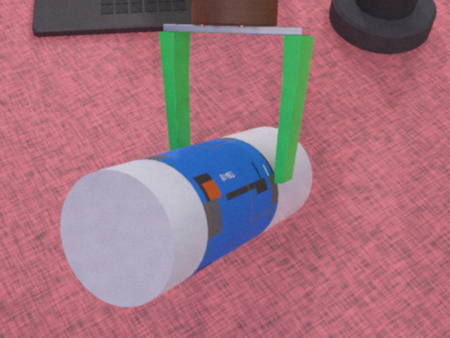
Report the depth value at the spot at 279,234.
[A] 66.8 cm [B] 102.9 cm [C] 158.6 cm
[A]
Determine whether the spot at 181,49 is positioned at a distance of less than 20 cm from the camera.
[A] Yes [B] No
[B]
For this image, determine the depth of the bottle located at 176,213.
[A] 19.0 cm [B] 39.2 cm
[B]
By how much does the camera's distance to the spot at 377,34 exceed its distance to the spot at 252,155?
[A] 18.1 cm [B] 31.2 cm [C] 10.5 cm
[B]
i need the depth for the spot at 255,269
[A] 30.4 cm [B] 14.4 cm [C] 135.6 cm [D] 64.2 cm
[D]
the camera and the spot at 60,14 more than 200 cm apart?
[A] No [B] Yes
[A]
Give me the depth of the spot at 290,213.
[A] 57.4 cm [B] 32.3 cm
[A]
